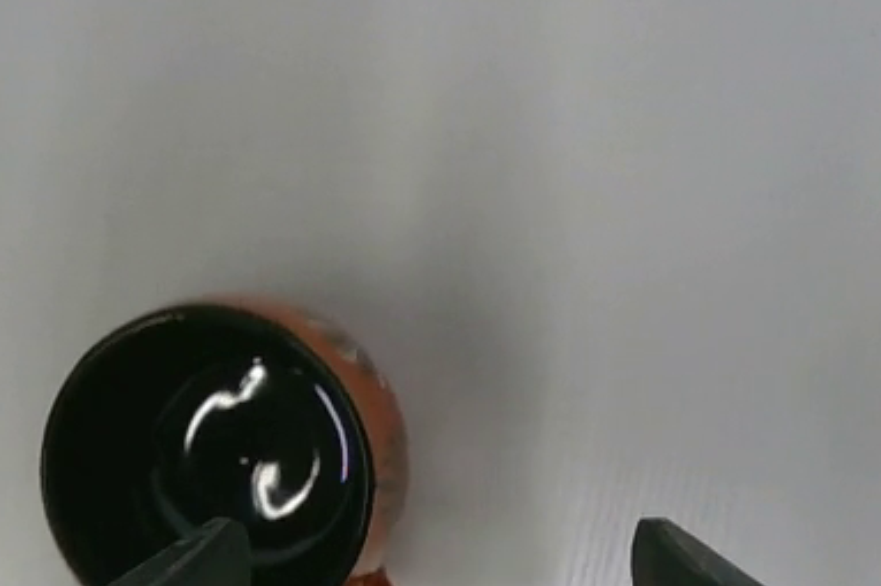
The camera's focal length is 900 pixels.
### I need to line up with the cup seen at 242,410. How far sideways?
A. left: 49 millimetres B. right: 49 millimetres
A

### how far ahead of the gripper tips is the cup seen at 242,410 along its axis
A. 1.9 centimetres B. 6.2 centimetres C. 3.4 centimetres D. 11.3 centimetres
B

